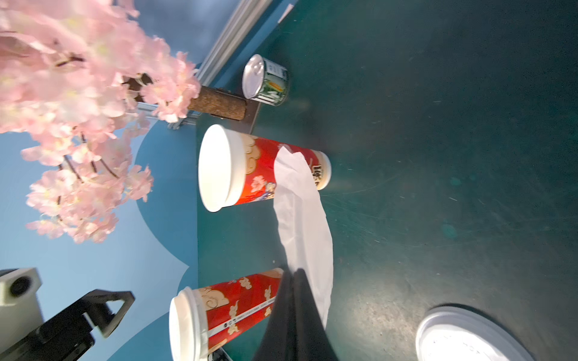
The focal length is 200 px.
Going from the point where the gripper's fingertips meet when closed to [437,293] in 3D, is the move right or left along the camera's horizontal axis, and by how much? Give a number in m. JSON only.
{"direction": "right", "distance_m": 0.153}

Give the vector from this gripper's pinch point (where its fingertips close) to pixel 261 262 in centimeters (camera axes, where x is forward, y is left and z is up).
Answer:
(35.1, 6.0, -13.4)

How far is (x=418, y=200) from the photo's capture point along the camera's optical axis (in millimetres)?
223

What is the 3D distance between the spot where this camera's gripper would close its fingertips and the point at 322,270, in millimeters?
19

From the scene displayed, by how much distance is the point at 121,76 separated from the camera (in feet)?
0.62

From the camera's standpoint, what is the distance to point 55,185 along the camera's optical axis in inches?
12.79

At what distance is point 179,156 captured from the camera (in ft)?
2.71

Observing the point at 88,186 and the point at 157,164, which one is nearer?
the point at 88,186

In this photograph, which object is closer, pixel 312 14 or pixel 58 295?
pixel 312 14

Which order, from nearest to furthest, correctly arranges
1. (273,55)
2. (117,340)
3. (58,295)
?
1. (273,55)
2. (58,295)
3. (117,340)

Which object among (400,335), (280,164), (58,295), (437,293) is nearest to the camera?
(280,164)

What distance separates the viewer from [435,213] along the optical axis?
0.21 m

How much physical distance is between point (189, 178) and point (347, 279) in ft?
2.45

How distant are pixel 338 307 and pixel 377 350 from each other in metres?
0.06

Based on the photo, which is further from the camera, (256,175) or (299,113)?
(299,113)

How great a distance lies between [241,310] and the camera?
0.30 metres

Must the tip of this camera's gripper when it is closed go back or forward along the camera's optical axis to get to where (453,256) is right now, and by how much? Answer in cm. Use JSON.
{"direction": "forward", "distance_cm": 10.5}

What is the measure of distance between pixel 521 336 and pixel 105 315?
48.9 centimetres

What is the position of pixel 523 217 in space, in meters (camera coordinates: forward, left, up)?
(0.167, -0.194, -0.035)

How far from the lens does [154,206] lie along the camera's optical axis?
30.00 inches

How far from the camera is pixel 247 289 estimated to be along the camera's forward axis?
0.33 metres

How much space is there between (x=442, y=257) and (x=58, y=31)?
1.230ft

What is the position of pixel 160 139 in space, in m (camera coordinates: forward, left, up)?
(0.806, 0.507, 0.123)

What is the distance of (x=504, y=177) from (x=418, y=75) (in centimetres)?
12.6

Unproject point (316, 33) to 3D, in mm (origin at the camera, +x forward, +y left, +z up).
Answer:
(351, -49, 225)

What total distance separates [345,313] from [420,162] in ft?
0.70

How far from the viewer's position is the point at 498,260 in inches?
6.95
